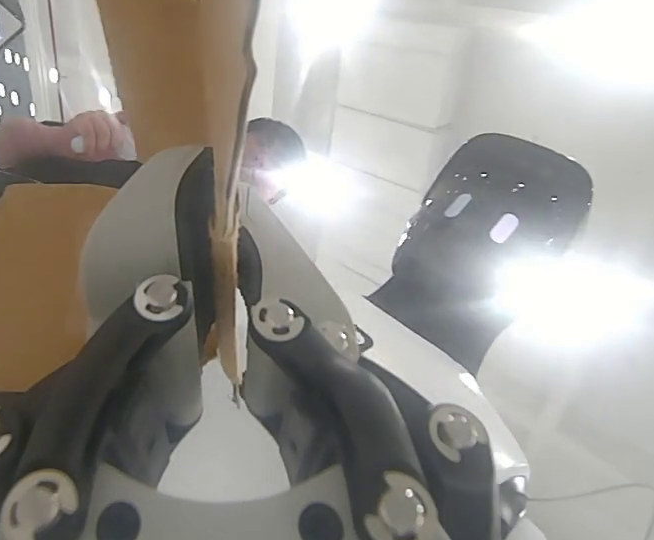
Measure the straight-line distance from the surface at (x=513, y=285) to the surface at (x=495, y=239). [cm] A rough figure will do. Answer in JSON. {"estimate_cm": 5}
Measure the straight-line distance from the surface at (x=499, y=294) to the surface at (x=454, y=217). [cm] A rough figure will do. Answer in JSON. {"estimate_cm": 9}
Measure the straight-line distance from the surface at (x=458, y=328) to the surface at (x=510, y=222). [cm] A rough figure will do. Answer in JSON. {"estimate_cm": 13}
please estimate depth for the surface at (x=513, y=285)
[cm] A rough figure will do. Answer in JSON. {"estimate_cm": 56}
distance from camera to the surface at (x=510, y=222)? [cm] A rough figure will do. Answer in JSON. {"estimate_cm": 55}
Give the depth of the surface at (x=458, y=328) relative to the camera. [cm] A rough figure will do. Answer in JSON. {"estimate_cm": 58}
